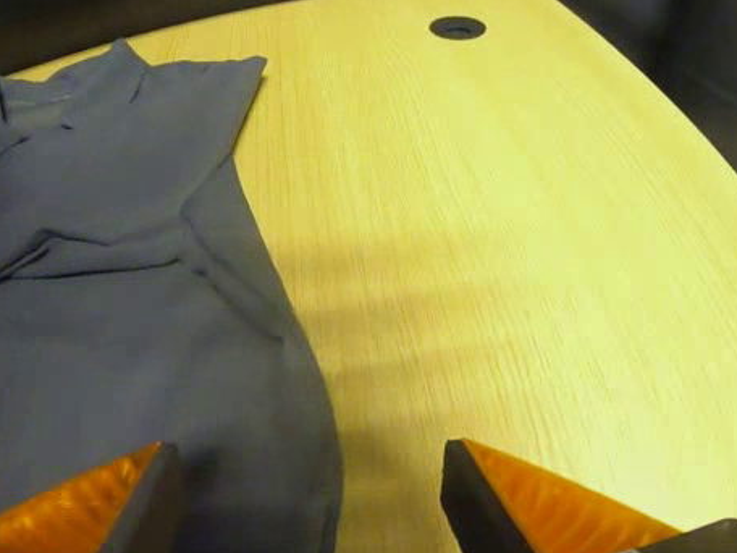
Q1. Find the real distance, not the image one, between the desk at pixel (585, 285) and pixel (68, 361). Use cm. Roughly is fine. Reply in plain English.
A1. Roughly 30 cm in a straight line.

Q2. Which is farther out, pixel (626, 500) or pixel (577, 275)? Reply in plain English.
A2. Pixel (577, 275) is deeper.

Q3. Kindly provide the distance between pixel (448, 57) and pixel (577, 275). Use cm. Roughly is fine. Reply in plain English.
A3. About 27 cm, straight-line.

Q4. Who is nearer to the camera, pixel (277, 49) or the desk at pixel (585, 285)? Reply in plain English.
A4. The desk at pixel (585, 285) is closest.

